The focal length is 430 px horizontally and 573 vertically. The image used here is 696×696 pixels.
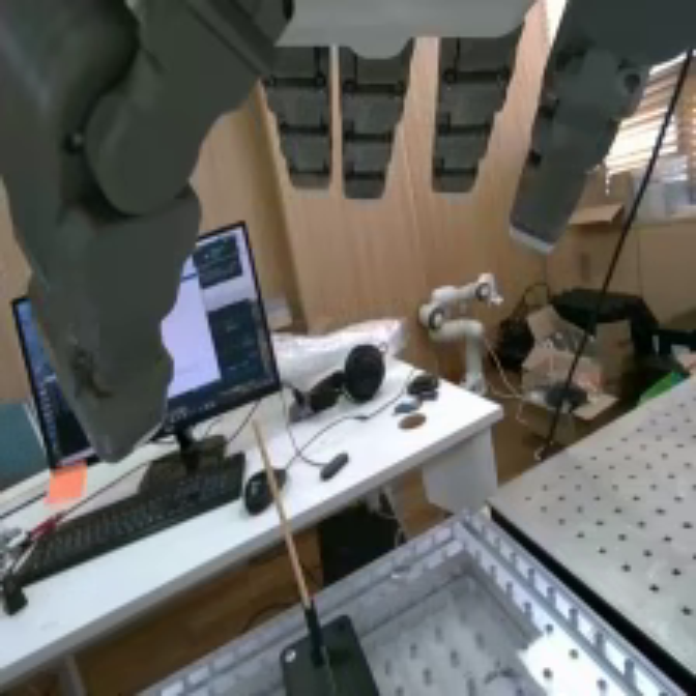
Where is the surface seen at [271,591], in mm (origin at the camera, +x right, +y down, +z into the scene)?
(-344, 788, 1806)

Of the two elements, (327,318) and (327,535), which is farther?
(327,318)

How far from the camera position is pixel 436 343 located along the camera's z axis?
2.891m

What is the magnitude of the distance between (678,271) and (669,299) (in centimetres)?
14.2

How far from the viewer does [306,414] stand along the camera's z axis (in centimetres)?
111.0

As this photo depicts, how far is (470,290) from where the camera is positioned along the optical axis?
2792mm

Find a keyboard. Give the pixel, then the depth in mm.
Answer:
(132, 517), 854 mm

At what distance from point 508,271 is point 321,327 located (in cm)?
157.4

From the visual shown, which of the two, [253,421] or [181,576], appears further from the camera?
[253,421]

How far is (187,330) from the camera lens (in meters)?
1.009

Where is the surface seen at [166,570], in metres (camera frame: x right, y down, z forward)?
(-0.305, 0.276, 0.693)

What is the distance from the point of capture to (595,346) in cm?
244.2

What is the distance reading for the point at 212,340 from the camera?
1.016m

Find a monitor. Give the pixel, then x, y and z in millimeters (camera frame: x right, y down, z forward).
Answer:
[200,334], at (-362, -23, 1012)

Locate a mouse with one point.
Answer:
(265, 492)

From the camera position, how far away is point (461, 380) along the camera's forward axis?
3.025m

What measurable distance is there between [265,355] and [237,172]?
1853 millimetres

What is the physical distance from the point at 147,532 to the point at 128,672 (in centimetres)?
118.5

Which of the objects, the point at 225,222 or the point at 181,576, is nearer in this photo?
the point at 181,576

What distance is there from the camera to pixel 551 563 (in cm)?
40.8
